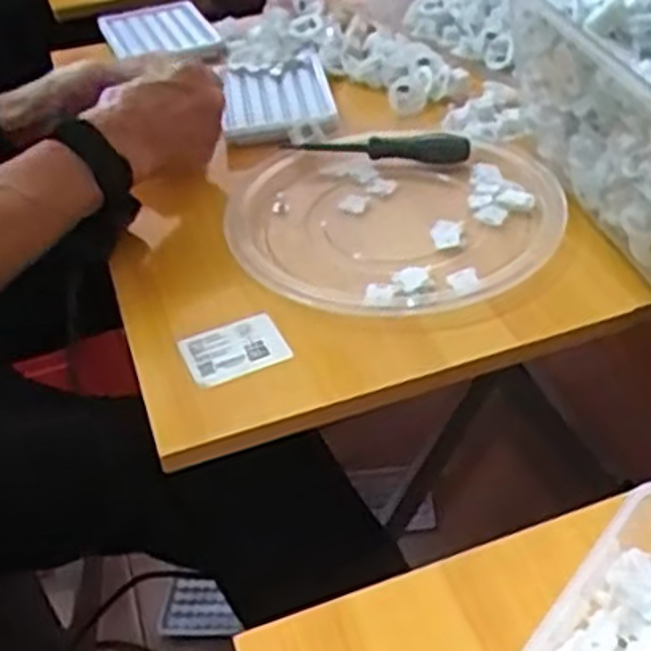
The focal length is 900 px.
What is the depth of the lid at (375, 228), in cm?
64.0
